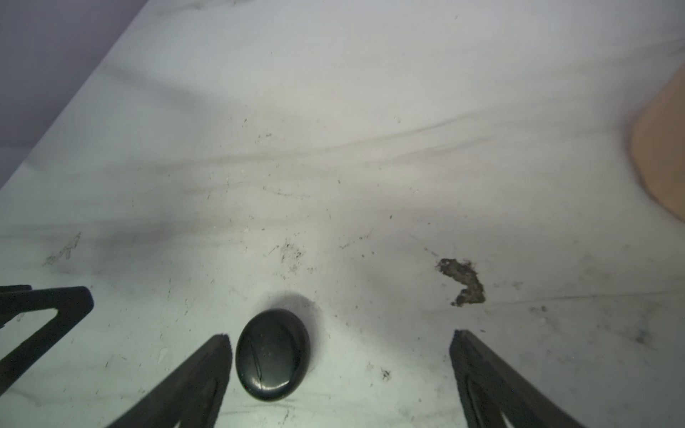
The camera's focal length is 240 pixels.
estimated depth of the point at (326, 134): 215 millimeters.
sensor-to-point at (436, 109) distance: 197 millimeters.
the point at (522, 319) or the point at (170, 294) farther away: The point at (170, 294).
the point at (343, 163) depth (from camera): 202 millimeters.
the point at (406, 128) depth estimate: 198 millimeters.
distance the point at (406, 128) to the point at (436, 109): 28 millimeters.
